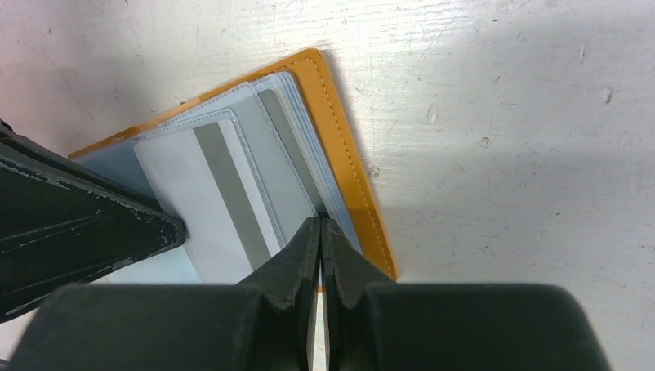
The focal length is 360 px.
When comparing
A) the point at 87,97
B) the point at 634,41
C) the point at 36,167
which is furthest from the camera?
the point at 87,97

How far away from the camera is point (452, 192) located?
138 mm

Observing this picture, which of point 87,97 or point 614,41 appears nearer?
point 614,41

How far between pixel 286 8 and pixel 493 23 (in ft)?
0.247

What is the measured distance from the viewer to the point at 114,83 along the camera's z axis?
17.5 centimetres

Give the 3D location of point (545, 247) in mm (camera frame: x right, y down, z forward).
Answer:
(82, 23, 133)

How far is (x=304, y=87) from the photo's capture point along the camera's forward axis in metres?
0.137

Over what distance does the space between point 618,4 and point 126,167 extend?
20.1 cm

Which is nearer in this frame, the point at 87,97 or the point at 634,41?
the point at 634,41

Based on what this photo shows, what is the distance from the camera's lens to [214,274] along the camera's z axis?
0.181 meters

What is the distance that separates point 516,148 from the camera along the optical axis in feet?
0.411

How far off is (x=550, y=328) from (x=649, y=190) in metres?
0.122

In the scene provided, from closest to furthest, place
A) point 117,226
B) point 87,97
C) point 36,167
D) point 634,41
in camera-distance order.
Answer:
point 634,41, point 36,167, point 117,226, point 87,97

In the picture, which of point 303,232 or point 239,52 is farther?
point 239,52

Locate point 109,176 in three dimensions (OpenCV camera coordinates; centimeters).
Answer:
(-10.8, -0.4, 17.5)

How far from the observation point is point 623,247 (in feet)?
0.407

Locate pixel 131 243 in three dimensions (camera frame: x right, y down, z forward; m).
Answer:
(-0.087, 0.026, 0.156)

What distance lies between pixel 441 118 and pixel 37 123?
0.223 m

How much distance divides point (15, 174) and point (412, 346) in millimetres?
156

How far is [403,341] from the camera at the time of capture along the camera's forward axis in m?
0.031

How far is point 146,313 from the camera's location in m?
0.032

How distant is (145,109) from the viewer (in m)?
0.174

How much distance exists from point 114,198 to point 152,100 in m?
0.052
